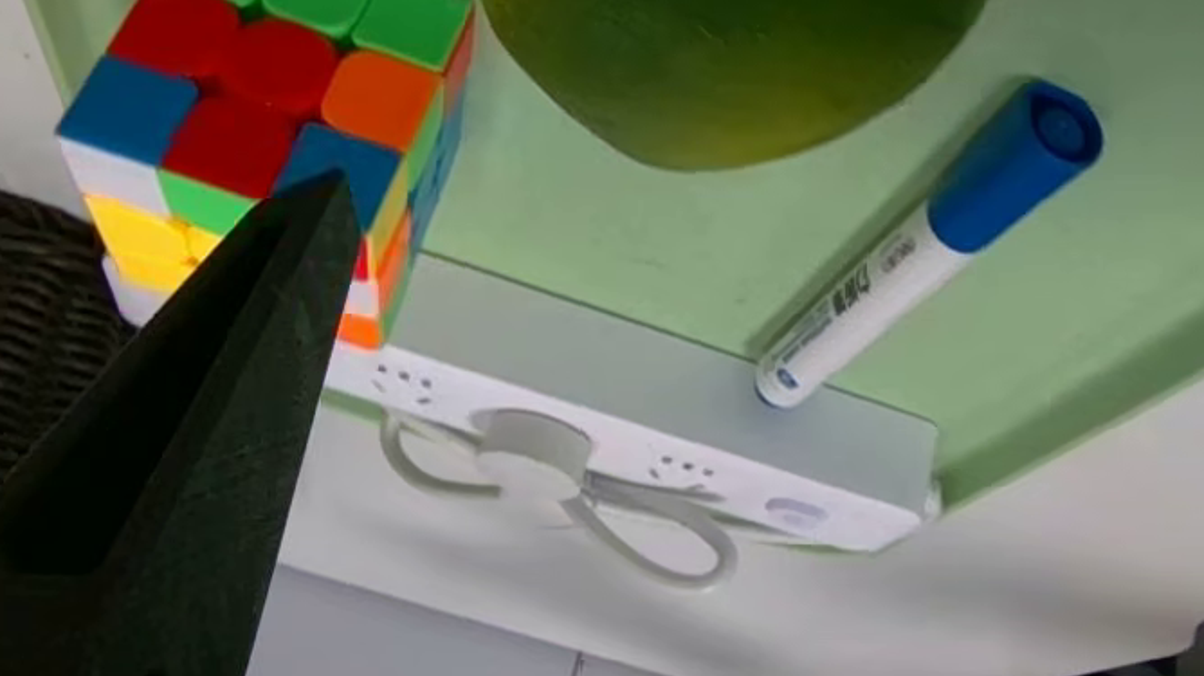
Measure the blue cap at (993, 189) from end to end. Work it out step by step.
Real size ≈ 4.0 cm
Endpoints: (942, 241), (1082, 100)
Size in the image = √((1082 - 942)² + (241 - 100)²) = 199 px
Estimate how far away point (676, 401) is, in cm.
33.0
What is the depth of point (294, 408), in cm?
10.3
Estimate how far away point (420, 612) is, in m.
0.817
